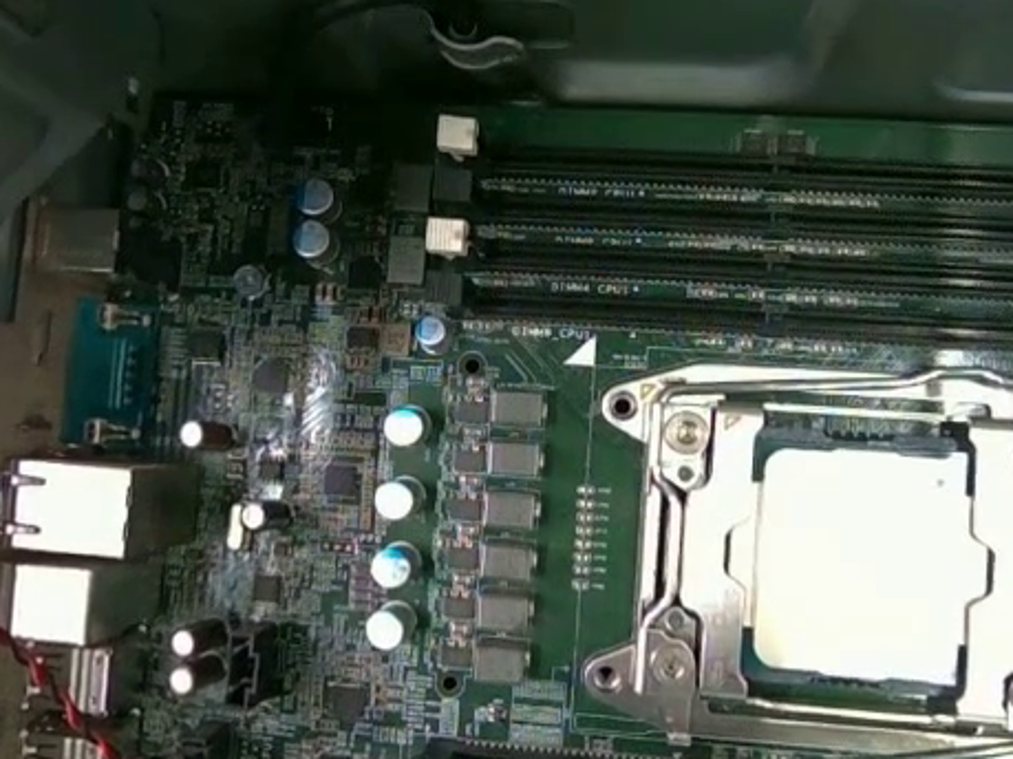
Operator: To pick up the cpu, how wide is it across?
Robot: 4.4 cm
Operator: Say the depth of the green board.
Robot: 18.2 cm
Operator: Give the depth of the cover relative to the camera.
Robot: 17.4 cm
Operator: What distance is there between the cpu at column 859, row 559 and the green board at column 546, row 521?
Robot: 6.2 cm
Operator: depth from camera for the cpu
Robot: 16.8 cm
